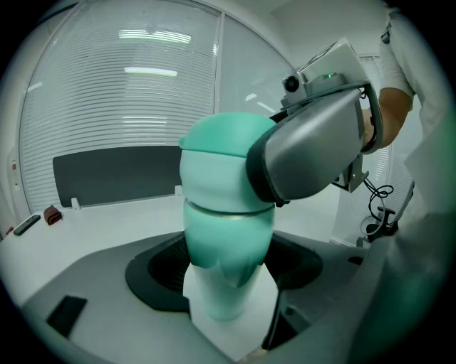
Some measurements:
measured distance point 145,189 to the teal bottle @ 226,235: 0.552 meters
measured distance point 171,254 to point 224,275: 0.039 meters
measured distance point 184,255 to point 140,230: 0.309 meters
